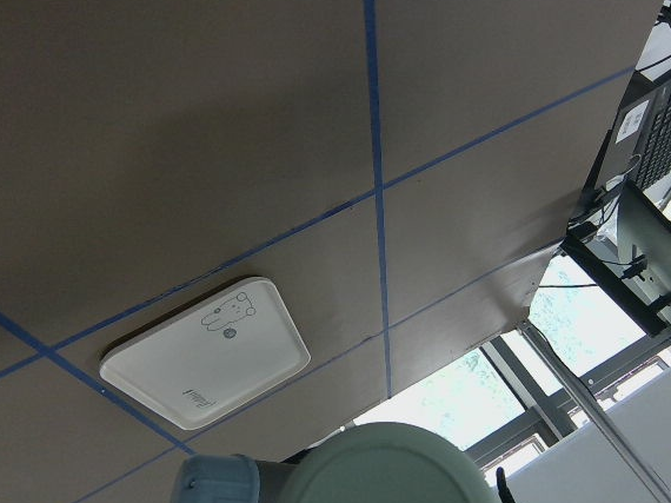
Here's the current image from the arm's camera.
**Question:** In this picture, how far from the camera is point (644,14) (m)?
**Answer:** 0.639

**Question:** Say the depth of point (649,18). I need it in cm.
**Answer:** 65.1

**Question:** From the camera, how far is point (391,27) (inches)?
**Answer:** 18.7

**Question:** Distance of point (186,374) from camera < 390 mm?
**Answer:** no

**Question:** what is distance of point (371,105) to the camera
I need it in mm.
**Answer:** 533

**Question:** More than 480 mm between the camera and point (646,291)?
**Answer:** yes

